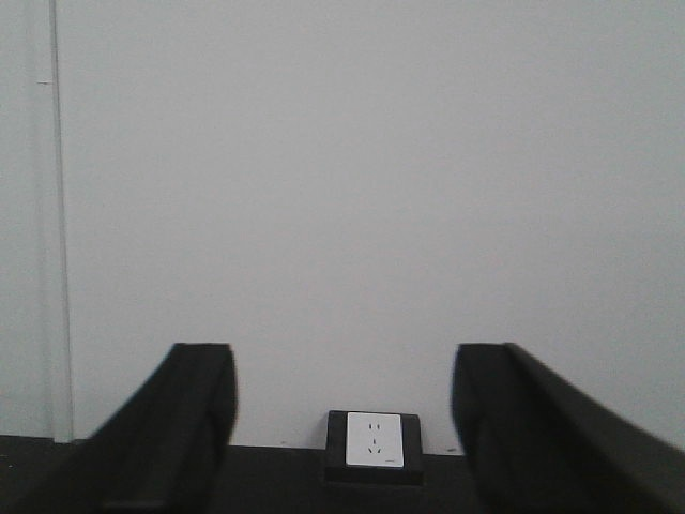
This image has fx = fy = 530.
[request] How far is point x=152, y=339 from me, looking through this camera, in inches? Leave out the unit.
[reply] 33.4
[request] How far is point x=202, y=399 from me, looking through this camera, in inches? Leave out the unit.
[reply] 3.8
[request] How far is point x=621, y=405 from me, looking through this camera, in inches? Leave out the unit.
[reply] 33.9
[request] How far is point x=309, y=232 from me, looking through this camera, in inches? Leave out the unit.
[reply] 32.5
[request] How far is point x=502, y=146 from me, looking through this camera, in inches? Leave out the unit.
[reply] 31.8
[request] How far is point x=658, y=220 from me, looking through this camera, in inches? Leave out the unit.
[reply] 32.3
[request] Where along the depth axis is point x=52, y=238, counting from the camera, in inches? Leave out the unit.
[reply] 32.2
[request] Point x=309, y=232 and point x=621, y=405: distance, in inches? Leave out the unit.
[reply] 22.6
